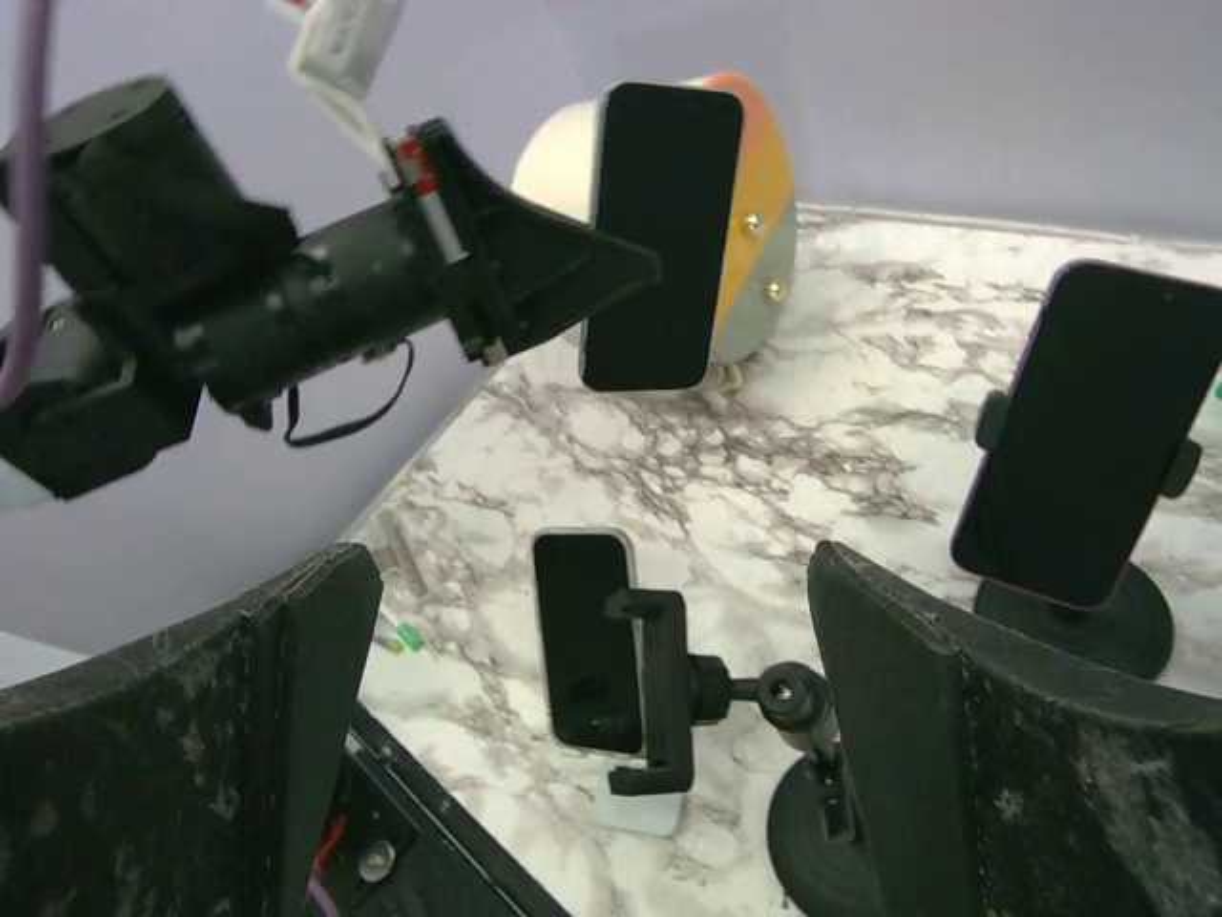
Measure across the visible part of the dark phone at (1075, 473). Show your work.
Actual span: about 14.4 cm
Edge pixels: (1029, 591), (1155, 275)
Span in pixels = sqrt((1155 - 1029)^2 + (591 - 275)^2) = 340 px
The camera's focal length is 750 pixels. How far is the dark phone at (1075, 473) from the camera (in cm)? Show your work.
Distance from the camera = focal length * actual span / span in pixels = 750 * 14.4 / 340 = 31.8 cm
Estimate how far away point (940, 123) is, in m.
0.69
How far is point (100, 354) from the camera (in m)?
0.29
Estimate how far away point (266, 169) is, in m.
0.72
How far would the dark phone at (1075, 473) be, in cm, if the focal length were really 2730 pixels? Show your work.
Distance from the camera = focal length * actual span / span in pixels = 2730 * 14.4 / 340 = 115.6 cm
